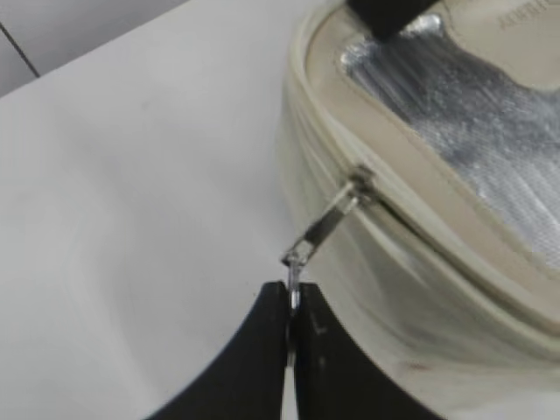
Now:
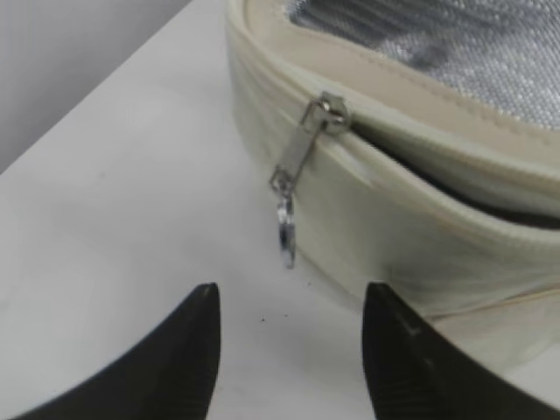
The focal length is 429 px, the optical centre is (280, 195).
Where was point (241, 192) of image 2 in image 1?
[261, 170]
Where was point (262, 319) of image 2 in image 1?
[243, 293]
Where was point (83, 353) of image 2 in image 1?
[80, 267]
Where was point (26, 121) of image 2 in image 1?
[85, 27]
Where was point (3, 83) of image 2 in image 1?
out of view
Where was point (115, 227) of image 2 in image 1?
[139, 163]
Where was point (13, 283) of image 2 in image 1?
[35, 183]
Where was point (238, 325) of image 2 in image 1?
[220, 290]
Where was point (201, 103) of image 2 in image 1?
[252, 69]
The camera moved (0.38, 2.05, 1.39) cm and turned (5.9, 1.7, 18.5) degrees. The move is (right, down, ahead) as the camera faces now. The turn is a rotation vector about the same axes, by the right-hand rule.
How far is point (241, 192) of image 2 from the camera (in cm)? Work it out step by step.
Match in image 1: (261, 170)
Lens distortion: small
Corrected for the turn = (261, 170) rotated by (-5.9, -1.7, -18.5) degrees = (249, 223)
Shift in y = 223 - 192 = 31 px
Pixels from centre = 223 - 195 = 28 px
Depth = (focal length * move down - pixels from centre * move ahead) / shift = (429 * 2.05 - 28 * 1.39) / 31 = (879.45 - 38.92) / 31 = 840.53 / 31 = 27.1 cm
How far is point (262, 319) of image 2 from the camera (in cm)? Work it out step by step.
Match in image 1: (243, 293)
Lens distortion: small
Corrected for the turn = (243, 293) rotated by (-5.9, -1.7, -18.5) degrees = (270, 349)
Shift in y = 349 - 319 = 30 px
Pixels from centre = 349 - 195 = 154 px
Depth = (focal length * move down - pixels from centre * move ahead) / shift = (429 * 2.05 - 154 * 1.39) / 30 = (879.45 - 214.06) / 30 = 665.39 / 30 = 22.2 cm
